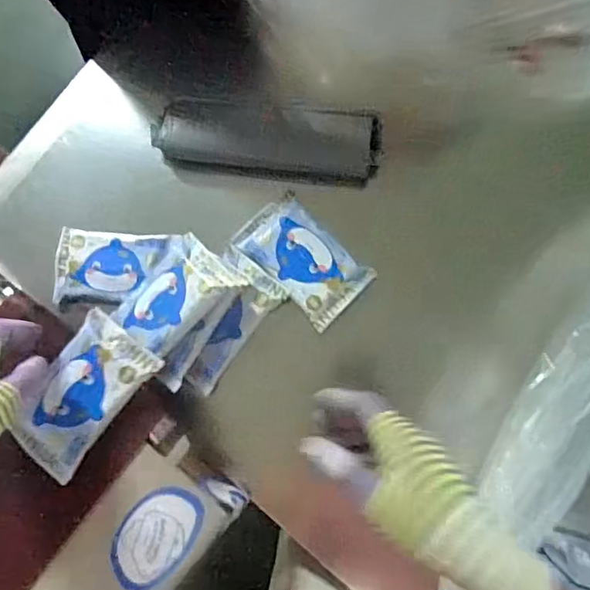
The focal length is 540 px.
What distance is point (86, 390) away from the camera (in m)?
0.50

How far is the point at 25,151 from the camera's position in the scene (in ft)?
2.13

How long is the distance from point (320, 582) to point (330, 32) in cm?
61.7

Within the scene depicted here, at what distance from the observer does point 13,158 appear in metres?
0.65

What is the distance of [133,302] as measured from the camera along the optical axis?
56.9cm

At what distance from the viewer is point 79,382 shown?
0.50 meters

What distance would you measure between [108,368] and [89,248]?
167mm

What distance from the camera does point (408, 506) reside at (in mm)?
324

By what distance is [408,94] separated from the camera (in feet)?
2.17

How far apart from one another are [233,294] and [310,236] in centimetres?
10.3

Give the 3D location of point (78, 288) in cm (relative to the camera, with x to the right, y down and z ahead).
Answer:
(-24.1, -0.7, 60.0)

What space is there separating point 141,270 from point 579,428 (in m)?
0.43

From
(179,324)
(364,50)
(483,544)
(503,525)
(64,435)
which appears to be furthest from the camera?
(364,50)

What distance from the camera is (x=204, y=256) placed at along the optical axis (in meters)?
0.56

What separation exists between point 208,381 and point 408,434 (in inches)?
10.91

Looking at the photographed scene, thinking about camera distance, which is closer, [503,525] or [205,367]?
[503,525]

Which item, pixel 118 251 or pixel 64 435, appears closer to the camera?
pixel 64 435

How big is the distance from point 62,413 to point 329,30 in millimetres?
501

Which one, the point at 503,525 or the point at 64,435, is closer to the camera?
the point at 503,525

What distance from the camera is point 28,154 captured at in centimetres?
64.8

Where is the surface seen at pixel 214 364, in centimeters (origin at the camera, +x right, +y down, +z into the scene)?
(-8.5, 7.4, 56.9)

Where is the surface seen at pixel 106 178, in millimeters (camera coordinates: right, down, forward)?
(-231, -144, 662)

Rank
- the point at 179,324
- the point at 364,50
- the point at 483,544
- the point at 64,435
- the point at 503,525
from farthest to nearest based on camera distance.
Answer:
the point at 364,50
the point at 179,324
the point at 64,435
the point at 503,525
the point at 483,544
